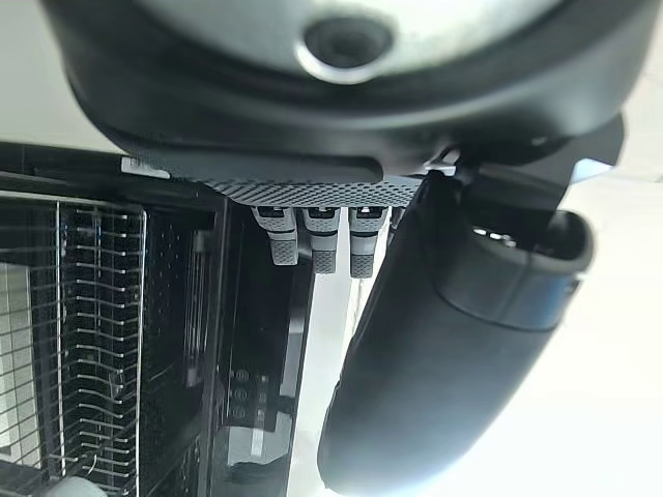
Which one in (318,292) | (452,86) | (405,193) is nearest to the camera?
(452,86)

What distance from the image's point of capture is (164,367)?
413 mm

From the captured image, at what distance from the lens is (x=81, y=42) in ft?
0.147

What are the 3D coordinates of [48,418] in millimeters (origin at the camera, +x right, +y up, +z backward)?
(-404, -212, -421)

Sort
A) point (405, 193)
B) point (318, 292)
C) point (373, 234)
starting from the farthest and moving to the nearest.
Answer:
point (318, 292) > point (373, 234) > point (405, 193)

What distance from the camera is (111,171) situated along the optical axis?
0.348 metres

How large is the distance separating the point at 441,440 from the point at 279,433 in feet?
1.221

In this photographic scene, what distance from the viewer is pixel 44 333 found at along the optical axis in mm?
403

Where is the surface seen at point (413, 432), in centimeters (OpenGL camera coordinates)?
(1.7, -4.2, -7.7)

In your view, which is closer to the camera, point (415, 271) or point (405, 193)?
point (415, 271)

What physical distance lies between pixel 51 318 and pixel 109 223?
0.159 m

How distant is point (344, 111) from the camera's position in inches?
2.05

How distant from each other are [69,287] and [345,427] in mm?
460

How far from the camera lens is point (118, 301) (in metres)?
0.394

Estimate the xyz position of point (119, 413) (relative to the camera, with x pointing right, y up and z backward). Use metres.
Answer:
(-0.305, -0.204, -0.424)

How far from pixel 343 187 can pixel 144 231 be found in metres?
0.365

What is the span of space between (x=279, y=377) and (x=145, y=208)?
249mm

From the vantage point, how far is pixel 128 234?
368 mm

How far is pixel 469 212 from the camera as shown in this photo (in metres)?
0.058

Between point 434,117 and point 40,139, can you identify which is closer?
point 434,117

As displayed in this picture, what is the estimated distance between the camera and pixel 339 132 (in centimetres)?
5.5

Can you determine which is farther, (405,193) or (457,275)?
(405,193)

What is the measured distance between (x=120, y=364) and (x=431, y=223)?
1.609 ft
